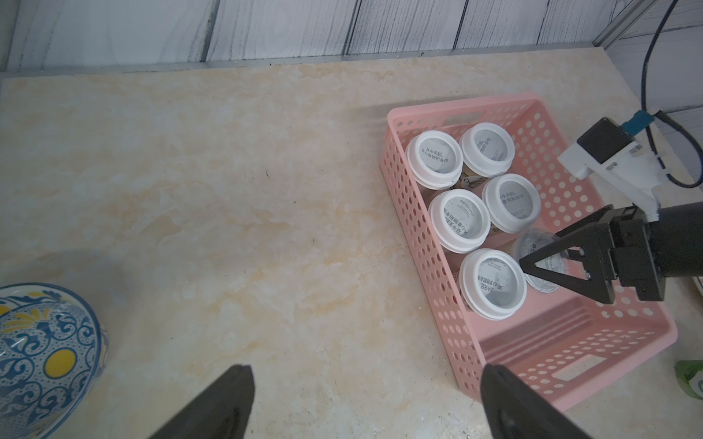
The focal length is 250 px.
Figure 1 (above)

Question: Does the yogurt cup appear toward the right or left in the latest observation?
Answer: Right.

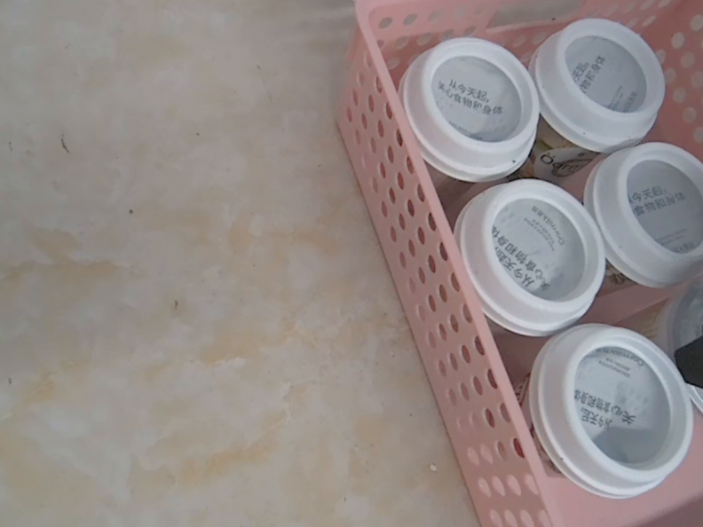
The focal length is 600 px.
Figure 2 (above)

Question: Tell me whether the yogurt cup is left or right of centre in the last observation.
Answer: Right.

